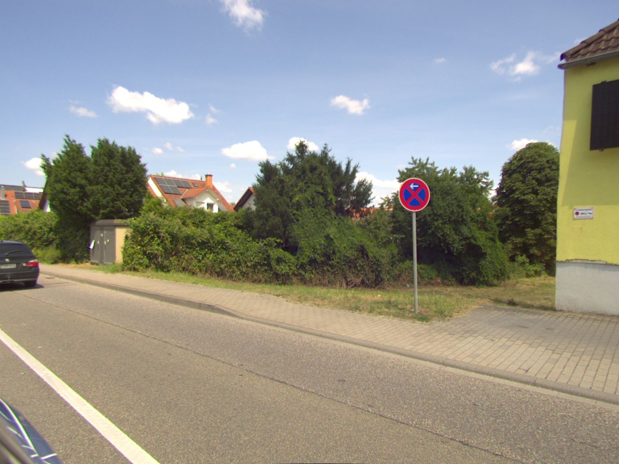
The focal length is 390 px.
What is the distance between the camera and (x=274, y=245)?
2033cm

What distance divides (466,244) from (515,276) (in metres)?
9.47

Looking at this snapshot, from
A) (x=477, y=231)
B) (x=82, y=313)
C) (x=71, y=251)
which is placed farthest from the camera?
(x=477, y=231)

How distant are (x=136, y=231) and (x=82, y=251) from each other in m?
7.04

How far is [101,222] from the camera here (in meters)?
19.1

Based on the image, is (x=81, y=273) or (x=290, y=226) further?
(x=290, y=226)

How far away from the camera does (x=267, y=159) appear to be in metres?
22.2

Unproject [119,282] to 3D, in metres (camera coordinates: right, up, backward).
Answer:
(-6.15, -1.59, -12.80)

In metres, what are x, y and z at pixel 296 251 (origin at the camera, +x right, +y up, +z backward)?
(-0.63, -0.99, -20.49)

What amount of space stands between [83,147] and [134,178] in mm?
2963

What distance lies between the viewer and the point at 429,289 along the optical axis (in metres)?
24.5

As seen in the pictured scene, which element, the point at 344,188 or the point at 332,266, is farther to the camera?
the point at 344,188

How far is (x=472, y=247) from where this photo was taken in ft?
86.3

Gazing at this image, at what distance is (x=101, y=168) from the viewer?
64.0 ft

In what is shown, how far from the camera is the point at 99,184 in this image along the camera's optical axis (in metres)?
19.7

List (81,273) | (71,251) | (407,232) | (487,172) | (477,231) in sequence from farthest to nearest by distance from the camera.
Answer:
1. (487,172)
2. (407,232)
3. (477,231)
4. (71,251)
5. (81,273)

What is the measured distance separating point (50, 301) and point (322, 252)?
12.7 m

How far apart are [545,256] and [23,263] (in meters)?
37.3

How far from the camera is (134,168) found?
20480 millimetres

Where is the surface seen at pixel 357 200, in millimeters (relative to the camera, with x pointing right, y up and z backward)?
(3025, 1921, -24023)

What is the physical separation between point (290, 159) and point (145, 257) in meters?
9.50

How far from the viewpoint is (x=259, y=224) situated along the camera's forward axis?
20.8 meters

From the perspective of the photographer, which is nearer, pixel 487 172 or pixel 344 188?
pixel 344 188
